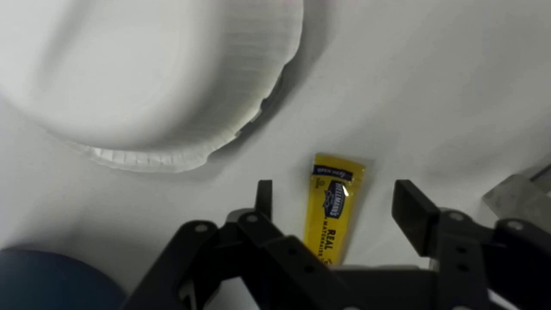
From where this photo was taken, how far away is the yellow packet @ <329, 211>?
A: 15 inches B: 29 inches C: 7 inches
C
Let me know the depth of the surface at <150, 243>.
A: 8 inches B: 14 inches
A
Estimate how far from the lens the surface at <110, 87> is. A rough figure will do.
5 inches.
